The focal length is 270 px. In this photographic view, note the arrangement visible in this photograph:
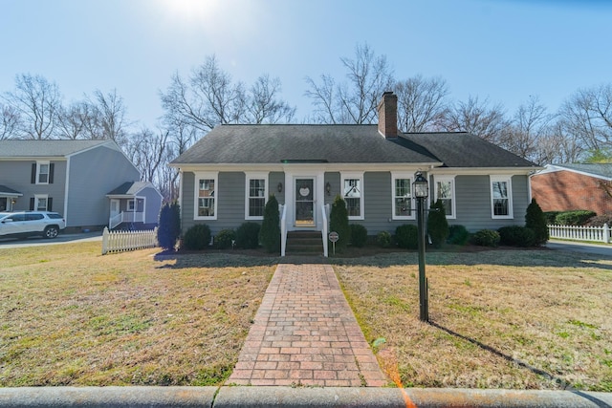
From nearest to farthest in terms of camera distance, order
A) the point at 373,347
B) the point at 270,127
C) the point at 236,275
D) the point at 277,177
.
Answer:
1. the point at 373,347
2. the point at 236,275
3. the point at 277,177
4. the point at 270,127

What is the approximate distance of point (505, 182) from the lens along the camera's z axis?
37.8 ft

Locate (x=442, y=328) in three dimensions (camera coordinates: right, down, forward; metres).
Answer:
(1.78, 1.62, 3.52)

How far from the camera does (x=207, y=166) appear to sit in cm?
1079

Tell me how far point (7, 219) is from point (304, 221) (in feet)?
56.8

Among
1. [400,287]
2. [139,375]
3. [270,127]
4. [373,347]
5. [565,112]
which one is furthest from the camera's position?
[565,112]

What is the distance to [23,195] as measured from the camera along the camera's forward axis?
1981 cm

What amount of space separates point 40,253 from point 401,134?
55.9ft

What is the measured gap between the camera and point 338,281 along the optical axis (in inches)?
233

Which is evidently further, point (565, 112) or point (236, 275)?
point (565, 112)

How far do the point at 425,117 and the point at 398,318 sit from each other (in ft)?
87.5

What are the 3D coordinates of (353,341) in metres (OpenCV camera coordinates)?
(0.55, 1.61, 3.15)

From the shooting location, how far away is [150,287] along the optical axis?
552 centimetres

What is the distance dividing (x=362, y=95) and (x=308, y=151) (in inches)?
669

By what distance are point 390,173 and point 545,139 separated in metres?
29.3

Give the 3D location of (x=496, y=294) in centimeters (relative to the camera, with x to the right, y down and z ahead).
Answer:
(351, 167, 496)

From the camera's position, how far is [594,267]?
7.42m

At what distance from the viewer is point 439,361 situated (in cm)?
272

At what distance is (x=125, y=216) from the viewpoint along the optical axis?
2373 centimetres

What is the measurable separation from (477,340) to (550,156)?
36270 mm

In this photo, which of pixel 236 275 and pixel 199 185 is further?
pixel 199 185

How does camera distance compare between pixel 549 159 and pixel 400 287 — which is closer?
pixel 400 287

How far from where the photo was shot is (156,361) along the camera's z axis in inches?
107
